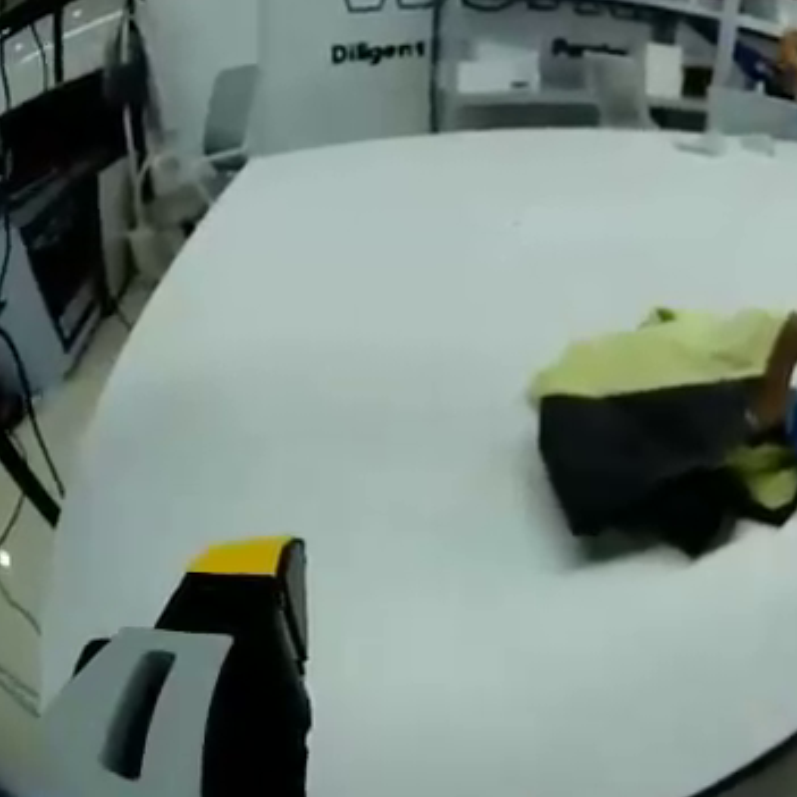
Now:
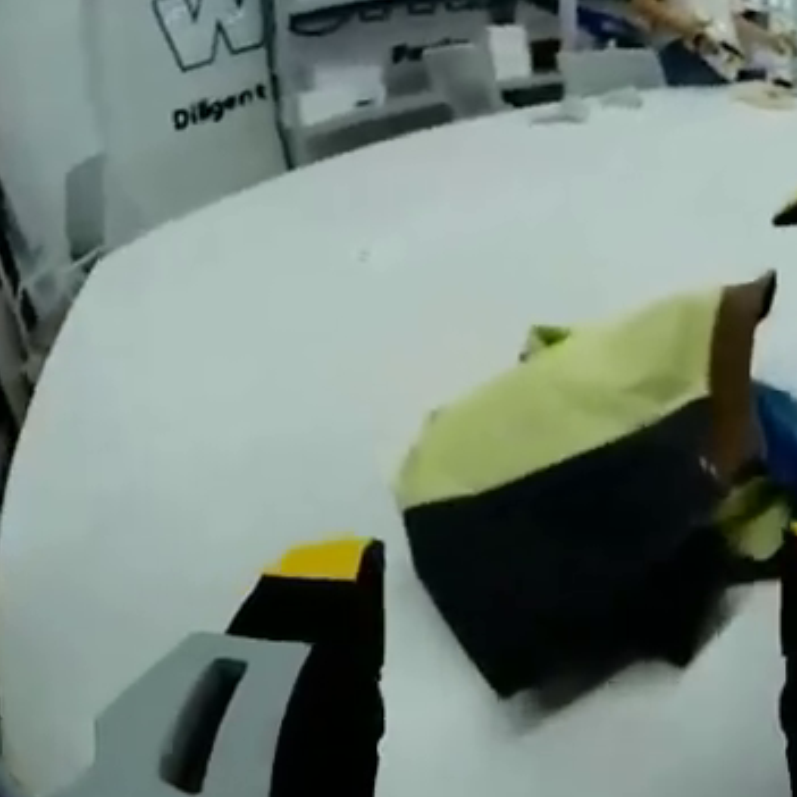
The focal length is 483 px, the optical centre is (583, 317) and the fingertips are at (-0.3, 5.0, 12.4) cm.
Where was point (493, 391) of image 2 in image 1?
[622, 337]
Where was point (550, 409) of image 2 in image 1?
[660, 355]
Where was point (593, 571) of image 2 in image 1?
[661, 460]
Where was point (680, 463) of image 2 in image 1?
[734, 409]
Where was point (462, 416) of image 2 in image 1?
[597, 346]
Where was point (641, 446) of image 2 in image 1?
[715, 391]
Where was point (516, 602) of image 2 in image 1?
[605, 468]
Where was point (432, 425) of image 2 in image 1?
[573, 348]
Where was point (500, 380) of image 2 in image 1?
[627, 332]
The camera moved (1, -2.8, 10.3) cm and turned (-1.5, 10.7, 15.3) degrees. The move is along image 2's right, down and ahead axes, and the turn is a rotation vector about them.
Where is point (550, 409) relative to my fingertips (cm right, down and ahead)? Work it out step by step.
Match in image 1: (660, 355)
Lens distortion: small
Corrected for the turn = (660, 355) rotated by (1.5, -10.7, -15.3) degrees = (576, 333)
Shift in y = 333 - 409 = -76 px
Pixels from centre = 333 - 317 = 16 px
Depth = (focal length * move down - pixels from centre * move ahead) / shift = (483 * (-2.8) - 16 * 10.3) / (-76) = (-1352.4 - 164.8) / (-76) = -1517.2 / (-76) = 20.0 cm
Right of the camera = (x - centre x) * depth / focal length = (550 - 583) * 20.0 / 483 = -1.4 cm
Down from the camera = (y - centre y) * depth / focal length = (409 - 317) * 20.0 / 483 = 3.8 cm
From the fingertips = (right, down, depth) - fingertips = (-1.4, 3.8, 20.0) - (-0.3, 5.0, 12.4) = (-1.1, -1.2, 7.6) cm
Between the fingers? no
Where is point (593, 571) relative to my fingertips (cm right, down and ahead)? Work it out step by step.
Match in image 1: (661, 460)
Lens distortion: too large to triangulate
Estimated depth ~ 15.5 cm
Right of the camera ~ 0.4 cm
Down from the camera ~ 9.0 cm
From the fingertips = (right, down, depth) - fingertips = (0.4, 9.0, 15.5) - (-0.3, 5.0, 12.4) = (0.7, 4.0, 3.1) cm
Between the fingers? no
